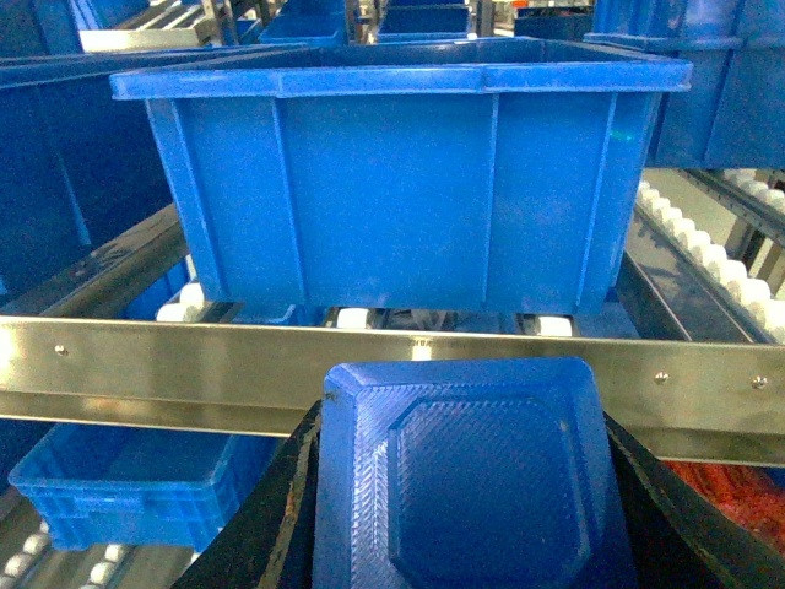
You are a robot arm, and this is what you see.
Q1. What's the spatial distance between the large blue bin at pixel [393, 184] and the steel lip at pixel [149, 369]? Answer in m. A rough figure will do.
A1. ~0.22 metres

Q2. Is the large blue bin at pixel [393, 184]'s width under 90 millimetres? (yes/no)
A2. no

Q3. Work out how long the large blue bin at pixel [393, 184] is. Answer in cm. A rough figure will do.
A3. ~31 centimetres

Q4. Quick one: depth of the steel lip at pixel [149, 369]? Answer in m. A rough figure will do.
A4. ~0.36 metres

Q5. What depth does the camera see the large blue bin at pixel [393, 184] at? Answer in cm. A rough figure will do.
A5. ~32 centimetres

